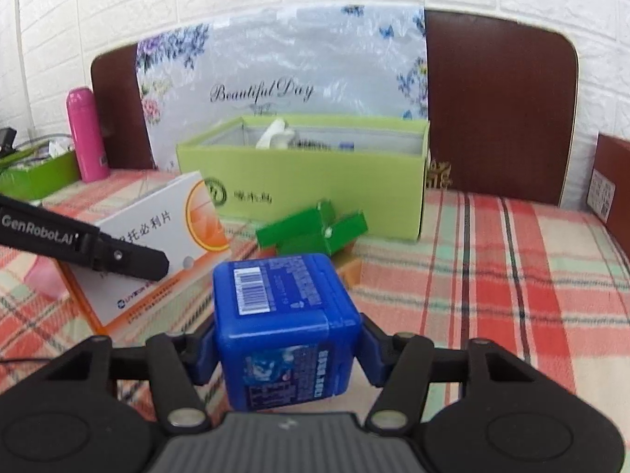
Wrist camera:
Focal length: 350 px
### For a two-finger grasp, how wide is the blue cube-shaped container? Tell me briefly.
About 49mm across.

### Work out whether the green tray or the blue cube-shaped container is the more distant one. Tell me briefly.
the green tray

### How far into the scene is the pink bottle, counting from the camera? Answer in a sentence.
It's roughly 589mm from the lens.

